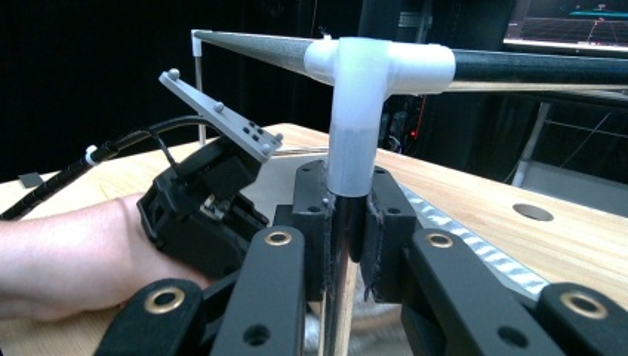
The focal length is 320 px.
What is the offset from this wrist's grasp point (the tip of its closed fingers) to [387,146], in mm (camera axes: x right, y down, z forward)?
(448, -202, 1875)

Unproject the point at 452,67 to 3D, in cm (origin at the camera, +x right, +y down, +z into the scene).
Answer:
(3.2, -2.5, 7.4)

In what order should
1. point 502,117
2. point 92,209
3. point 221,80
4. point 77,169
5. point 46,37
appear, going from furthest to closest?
1. point 502,117
2. point 221,80
3. point 46,37
4. point 77,169
5. point 92,209

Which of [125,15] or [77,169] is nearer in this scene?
[77,169]

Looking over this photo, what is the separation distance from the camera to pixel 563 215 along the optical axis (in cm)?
45.0

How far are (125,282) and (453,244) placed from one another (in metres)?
0.200

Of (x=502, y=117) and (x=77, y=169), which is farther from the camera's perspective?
(x=502, y=117)

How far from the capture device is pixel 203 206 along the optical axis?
0.196 metres

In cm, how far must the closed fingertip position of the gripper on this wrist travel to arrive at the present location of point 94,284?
17.1

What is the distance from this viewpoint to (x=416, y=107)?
6.668ft

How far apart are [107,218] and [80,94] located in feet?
3.467

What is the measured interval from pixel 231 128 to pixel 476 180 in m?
0.490

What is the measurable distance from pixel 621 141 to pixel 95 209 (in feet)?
6.458

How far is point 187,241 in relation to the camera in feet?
0.632

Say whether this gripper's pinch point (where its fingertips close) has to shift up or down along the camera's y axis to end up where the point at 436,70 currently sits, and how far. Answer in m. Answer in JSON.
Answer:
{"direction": "up", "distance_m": 0.031}

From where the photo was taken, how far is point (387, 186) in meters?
0.091

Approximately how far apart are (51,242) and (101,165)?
1.173ft

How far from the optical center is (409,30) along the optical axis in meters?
1.891

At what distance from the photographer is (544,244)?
0.376 meters

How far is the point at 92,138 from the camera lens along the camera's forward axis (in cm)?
107.5

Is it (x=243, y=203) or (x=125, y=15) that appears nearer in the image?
(x=243, y=203)

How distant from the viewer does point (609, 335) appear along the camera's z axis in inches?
1.91

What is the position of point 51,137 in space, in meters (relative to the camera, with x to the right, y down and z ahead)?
(-0.810, -0.126, 0.989)

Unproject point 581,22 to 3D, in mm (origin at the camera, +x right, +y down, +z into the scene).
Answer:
(1047, -604, 1251)

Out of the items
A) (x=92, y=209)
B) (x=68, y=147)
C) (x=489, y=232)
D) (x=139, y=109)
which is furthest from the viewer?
(x=139, y=109)

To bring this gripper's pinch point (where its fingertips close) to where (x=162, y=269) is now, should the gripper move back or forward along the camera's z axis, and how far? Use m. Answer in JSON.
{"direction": "forward", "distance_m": 0.088}

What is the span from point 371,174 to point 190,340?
55 mm
